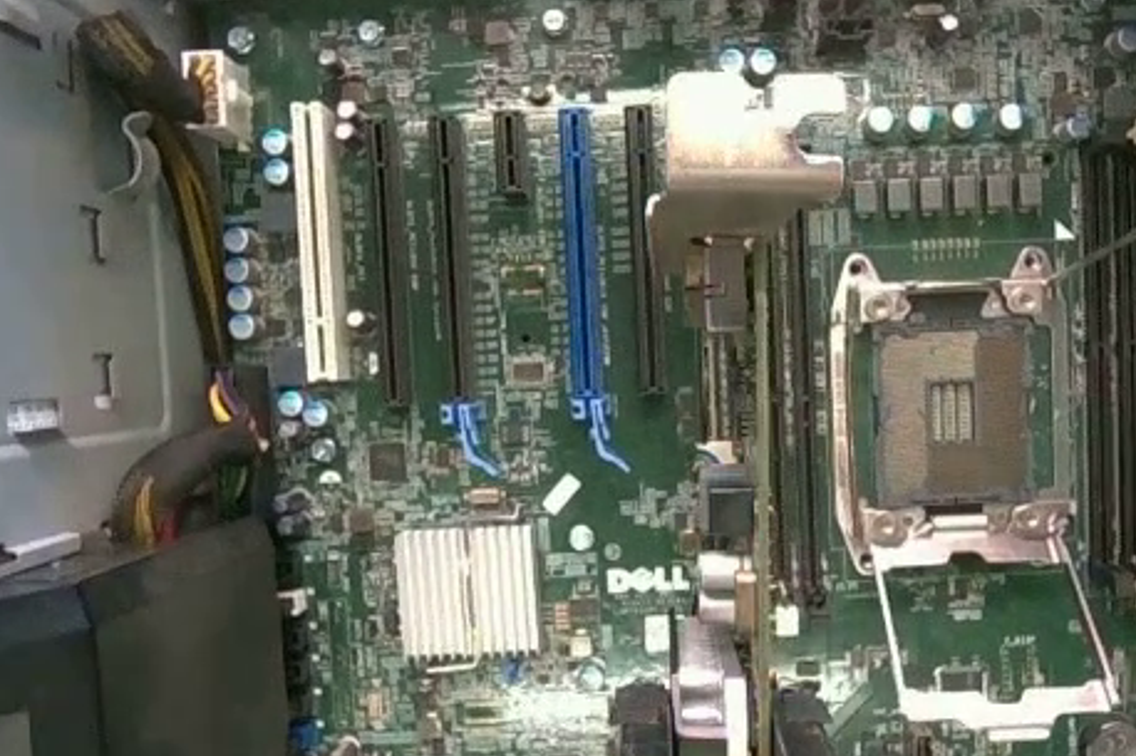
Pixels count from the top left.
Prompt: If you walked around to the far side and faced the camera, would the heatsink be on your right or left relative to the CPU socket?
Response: right

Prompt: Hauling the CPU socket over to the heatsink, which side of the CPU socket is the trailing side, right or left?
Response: right

